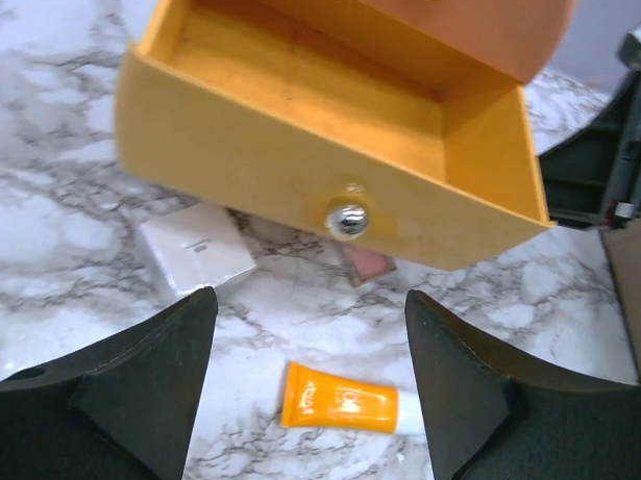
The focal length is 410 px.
lens-to-spot at (145, 329) distance ... 0.103 m
nearest to cam (the spot at (640, 53)|the spot at (286, 216)) ... The spot at (286, 216)
distance from camera to the spot at (410, 205) ... 0.212 m
sensor-to-spot at (179, 102) distance ... 0.164 m
deeper object, the spot at (217, 426) vs the spot at (58, 403) ... The spot at (217, 426)
line length the spot at (145, 329) to the spot at (640, 53) ... 0.378 m
point-to-point distance the spot at (217, 426)–the spot at (179, 102) ... 0.213 m
